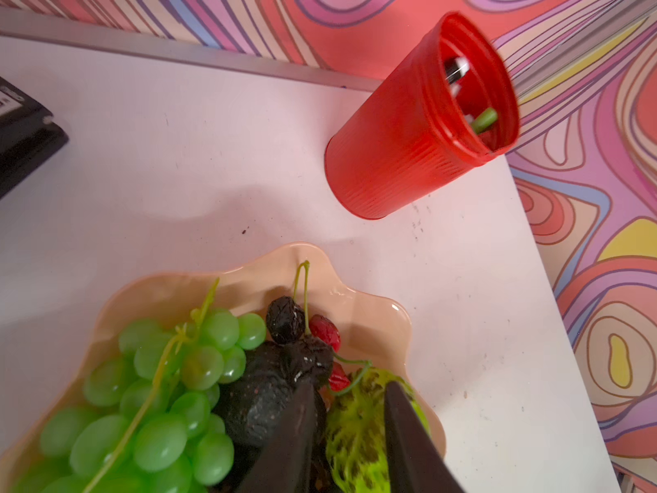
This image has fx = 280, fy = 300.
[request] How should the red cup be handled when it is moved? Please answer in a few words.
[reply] Grip gently and keep it upright.
[request] Is the point at (461,33) out past 50 cm from the camera?
[reply] No
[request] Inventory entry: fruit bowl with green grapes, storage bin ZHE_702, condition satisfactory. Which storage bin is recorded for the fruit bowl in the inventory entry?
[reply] The recorded storage bin is ZHE_702.
[request] How far is the small dark berry at (285,319) away from the point at (56,427)? Measure in centimetres.
[reply] I get 10.8 cm.
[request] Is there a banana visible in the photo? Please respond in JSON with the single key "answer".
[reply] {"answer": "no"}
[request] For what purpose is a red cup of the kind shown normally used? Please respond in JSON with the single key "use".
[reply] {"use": "holding beverages for drinking"}
